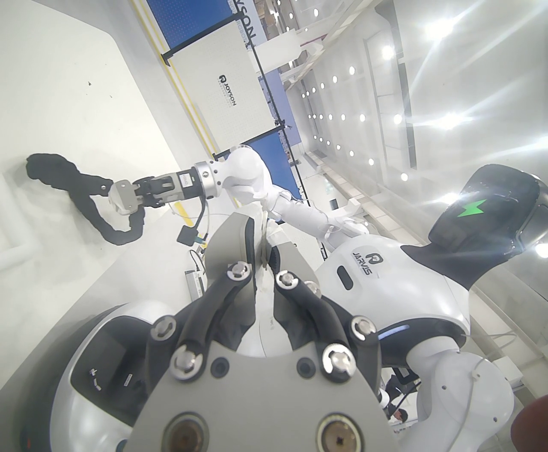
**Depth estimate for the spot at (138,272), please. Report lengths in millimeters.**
About 1203mm.

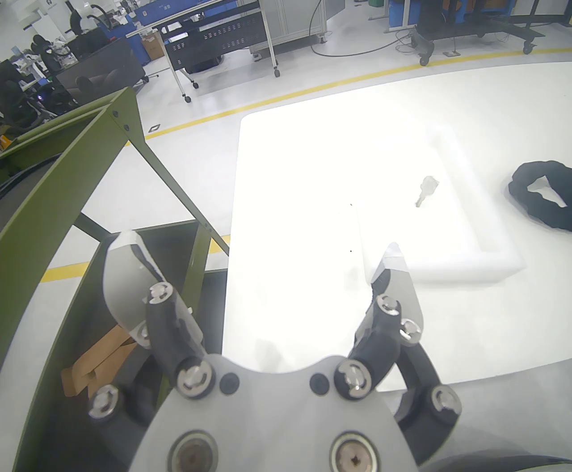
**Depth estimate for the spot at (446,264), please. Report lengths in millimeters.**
About 248mm.

